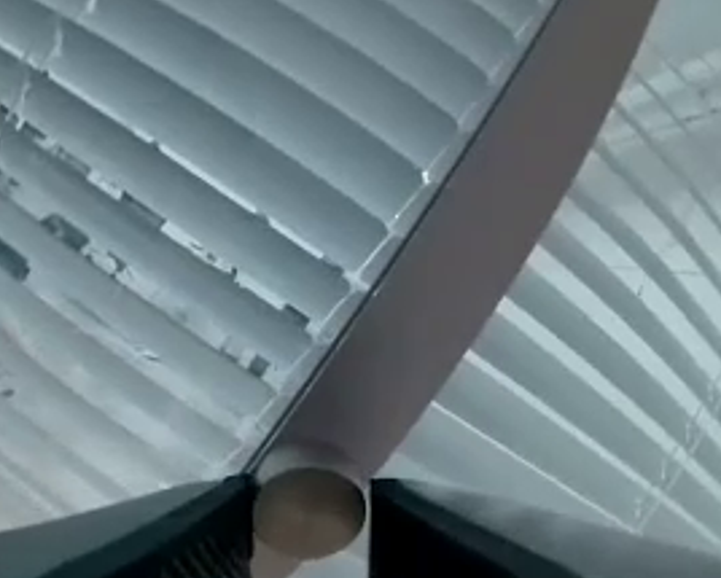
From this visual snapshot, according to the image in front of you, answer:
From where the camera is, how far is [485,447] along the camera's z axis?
0.175 m

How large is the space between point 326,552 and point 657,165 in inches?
8.28

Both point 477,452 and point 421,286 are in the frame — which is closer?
point 421,286

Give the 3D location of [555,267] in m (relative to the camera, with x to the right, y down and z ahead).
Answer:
(0.084, -0.009, 0.170)

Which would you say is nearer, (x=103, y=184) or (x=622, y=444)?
(x=103, y=184)

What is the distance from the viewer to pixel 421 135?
151 mm

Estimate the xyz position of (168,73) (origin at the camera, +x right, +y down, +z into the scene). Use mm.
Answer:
(-73, -84, 134)

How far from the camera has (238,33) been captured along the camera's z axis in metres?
0.136

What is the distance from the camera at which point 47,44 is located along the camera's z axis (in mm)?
124

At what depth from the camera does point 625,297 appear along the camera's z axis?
17.7 centimetres

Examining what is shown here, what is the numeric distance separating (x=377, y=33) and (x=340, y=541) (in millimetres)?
175

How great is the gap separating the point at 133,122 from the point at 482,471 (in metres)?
0.211

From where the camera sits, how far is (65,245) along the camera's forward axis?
138 mm

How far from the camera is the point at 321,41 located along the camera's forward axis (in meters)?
0.141

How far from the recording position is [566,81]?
0.385 ft

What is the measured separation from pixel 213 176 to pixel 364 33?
82mm

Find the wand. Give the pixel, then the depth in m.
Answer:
[515, 127], 0.115 m

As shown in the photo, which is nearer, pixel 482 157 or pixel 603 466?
pixel 482 157
